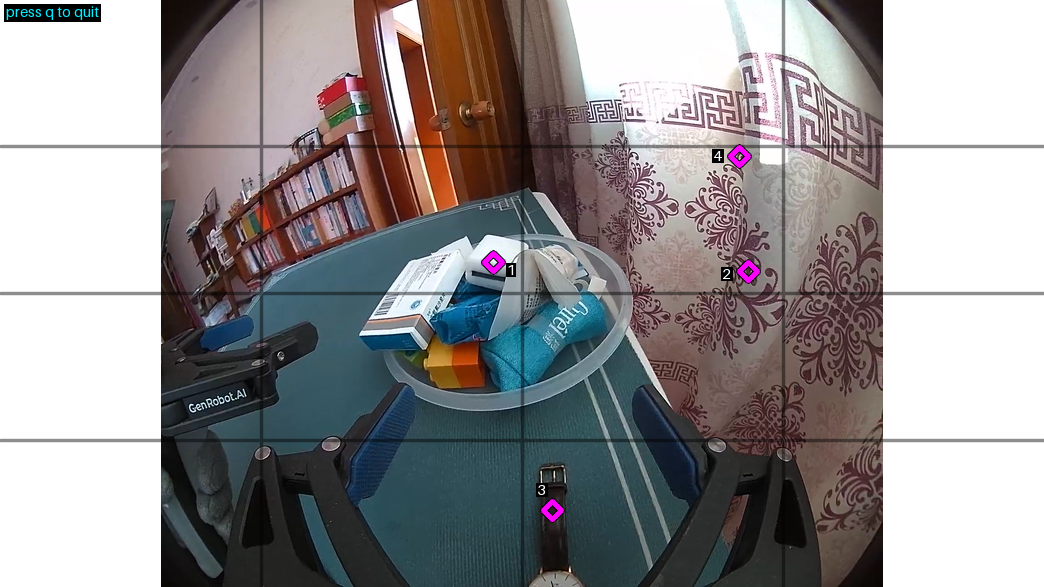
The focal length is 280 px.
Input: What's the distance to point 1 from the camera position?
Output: 23.0cm
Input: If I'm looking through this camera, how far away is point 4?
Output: 19.1cm
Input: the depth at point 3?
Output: 11.7cm
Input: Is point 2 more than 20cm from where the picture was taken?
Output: no
